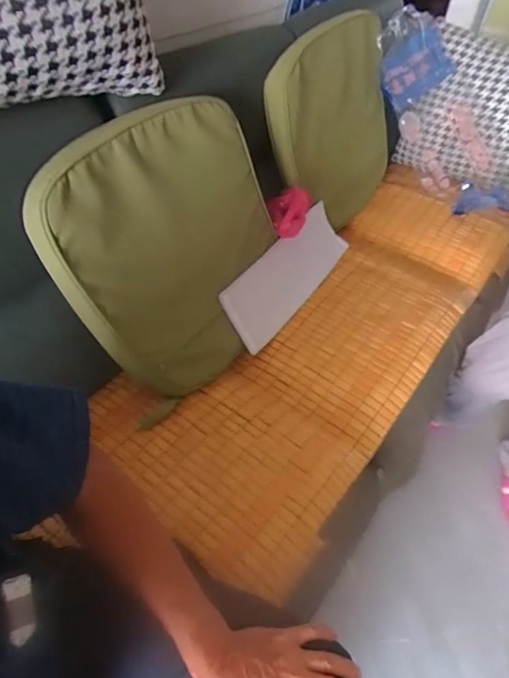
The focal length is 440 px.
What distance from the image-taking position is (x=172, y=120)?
714 millimetres

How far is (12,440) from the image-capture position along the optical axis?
318 mm

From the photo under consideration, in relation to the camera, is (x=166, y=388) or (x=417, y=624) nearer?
(x=166, y=388)

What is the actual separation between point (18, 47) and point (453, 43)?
1.147 m

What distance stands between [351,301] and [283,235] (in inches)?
8.87

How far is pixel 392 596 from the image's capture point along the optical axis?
92.8cm

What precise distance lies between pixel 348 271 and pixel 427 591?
725 mm

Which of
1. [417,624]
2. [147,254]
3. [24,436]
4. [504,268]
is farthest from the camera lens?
[504,268]

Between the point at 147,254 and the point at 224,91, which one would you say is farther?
the point at 224,91

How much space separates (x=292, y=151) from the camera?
1036 mm

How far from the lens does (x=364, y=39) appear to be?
1015 mm

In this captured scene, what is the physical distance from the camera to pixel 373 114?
112.0 centimetres

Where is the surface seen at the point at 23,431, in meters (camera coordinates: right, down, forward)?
(-0.173, 0.069, 0.329)

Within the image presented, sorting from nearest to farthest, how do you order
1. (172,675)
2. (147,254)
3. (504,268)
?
(172,675), (147,254), (504,268)

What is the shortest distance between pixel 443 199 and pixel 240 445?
3.168ft

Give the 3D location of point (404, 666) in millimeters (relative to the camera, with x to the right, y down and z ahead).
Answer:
(296, 645, 862)

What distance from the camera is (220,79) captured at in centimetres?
89.6

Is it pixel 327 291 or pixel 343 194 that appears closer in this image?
pixel 327 291

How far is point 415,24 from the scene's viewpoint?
1.143m

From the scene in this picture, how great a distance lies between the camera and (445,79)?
1.223 m

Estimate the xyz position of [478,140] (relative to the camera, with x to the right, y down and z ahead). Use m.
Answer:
(0.626, -0.554, 1.223)

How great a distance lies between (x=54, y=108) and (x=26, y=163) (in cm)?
8.9

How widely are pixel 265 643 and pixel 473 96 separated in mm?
1366
